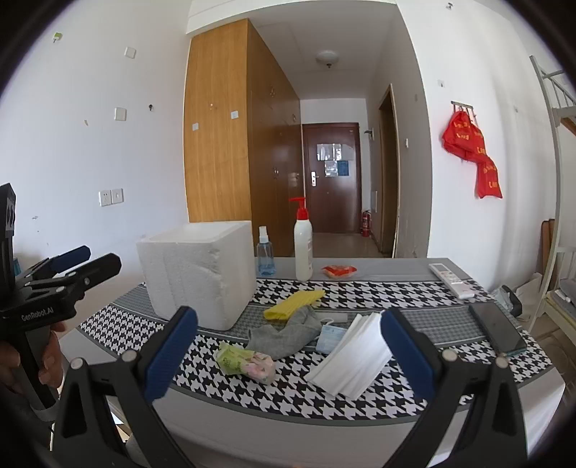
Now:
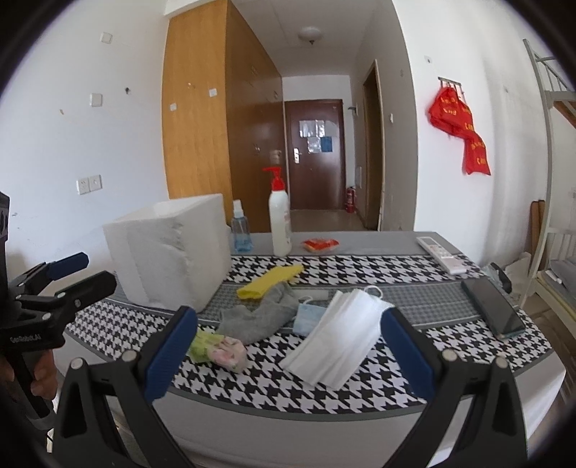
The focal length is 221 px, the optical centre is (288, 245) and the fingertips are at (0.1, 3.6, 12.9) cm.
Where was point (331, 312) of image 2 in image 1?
[351, 333]
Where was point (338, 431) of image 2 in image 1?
[354, 434]
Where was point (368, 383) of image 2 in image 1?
[381, 394]
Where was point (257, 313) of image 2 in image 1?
[283, 332]
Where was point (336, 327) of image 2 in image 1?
[355, 346]
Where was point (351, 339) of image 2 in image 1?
[368, 356]
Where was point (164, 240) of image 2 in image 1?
[201, 263]
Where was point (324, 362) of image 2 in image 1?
[344, 376]
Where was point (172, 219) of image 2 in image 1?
[210, 244]
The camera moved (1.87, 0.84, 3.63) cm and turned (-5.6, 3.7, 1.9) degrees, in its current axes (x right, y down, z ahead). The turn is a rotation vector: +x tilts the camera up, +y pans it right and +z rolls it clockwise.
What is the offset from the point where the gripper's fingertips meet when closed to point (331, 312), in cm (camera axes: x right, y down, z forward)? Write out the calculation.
Same point in image 1: (351, 333)
Lens distortion: small
Without the rotation = (351, 333) rotated by (5.6, -3.7, -1.9) degrees = (336, 306)
Parallax in y = 306 - 312 = -6 px, too small to triangulate
Estimated depth ≈ 24.0 cm
Right of the camera ≈ 4.9 cm
Down from the camera ≈ 7.7 cm
From the fingertips = (right, down, depth) - fingertips = (4.9, 7.7, 24.0) - (0.1, 3.6, 12.9) = (4.8, 4.1, 11.1) cm
Between the fingers? no
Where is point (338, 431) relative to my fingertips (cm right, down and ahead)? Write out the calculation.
Same point in image 1: (354, 434)
Lens distortion: too large to triangulate
Estimated depth ≈ 14.3 cm
Right of the camera ≈ 4.5 cm
Down from the camera ≈ 16.9 cm
From the fingertips = (right, down, depth) - fingertips = (4.5, 16.9, 14.3) - (0.1, 3.6, 12.9) = (4.4, 13.3, 1.4) cm
Between the fingers? no
